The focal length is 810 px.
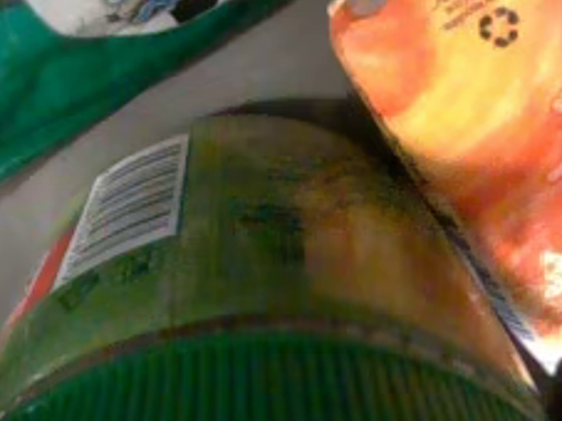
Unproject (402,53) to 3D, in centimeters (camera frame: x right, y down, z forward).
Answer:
(1.5, -2.0, 10.2)

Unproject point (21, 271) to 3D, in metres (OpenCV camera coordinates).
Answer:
(-0.043, 0.010, 0.134)

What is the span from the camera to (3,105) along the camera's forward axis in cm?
11.1

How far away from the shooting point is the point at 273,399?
0.222 feet

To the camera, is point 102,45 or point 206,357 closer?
point 206,357

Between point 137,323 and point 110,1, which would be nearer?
point 137,323

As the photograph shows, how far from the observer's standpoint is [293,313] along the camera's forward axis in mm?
77

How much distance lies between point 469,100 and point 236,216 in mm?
34

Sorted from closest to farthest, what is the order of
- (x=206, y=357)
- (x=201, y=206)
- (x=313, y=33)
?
(x=206, y=357)
(x=201, y=206)
(x=313, y=33)

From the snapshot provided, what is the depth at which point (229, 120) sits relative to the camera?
12.2cm

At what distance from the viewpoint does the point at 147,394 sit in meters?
0.07

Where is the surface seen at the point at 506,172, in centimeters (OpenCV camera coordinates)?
(2.9, -0.5, 10.5)

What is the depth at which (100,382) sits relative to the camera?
0.07 meters

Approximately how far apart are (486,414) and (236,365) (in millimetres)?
23

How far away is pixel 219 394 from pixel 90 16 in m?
0.06

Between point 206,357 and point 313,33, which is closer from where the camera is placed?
point 206,357

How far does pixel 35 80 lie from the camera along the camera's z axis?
0.11m

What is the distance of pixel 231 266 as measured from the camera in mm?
83

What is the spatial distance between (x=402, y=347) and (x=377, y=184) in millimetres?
39

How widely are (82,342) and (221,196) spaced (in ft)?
0.09

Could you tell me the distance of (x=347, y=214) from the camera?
0.319 ft

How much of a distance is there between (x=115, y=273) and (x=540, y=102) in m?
0.06

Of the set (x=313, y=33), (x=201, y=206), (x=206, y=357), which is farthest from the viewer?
(x=313, y=33)
